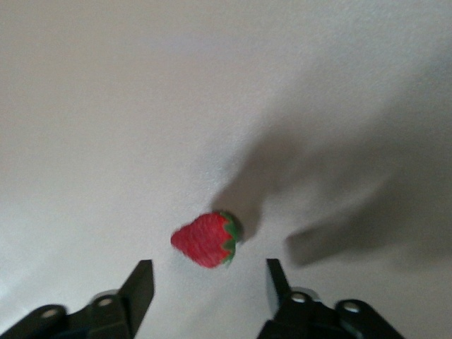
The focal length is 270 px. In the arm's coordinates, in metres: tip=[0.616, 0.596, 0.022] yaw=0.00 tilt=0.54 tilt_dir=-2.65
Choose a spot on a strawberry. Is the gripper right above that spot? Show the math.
Strawberry: at (207, 240)
Where the gripper would land: (210, 269)
Gap right in the image ~ -0.002 m
Gap up in the image ~ 0.019 m
Image right, in the arm's axes = (cos(yaw), sin(yaw)) = (cos(0.00), sin(0.00)) = (1.000, 0.000)
Image up, in the arm's axes = (-sin(yaw), cos(yaw)) = (0.000, 1.000)
Move = gap right * image right + gap up * image up = -0.002 * (1.000, 0.000) + 0.019 * (0.000, 1.000) = (-0.002, 0.019) m
Goal = tip + move = (0.616, 0.596) + (-0.002, 0.019) = (0.614, 0.615) m
Distance to move = sqrt((-0.002)**2 + 0.019**2) = 0.019 m
Lined up (within 0.02 m)? 0.019 < 0.02, so yes
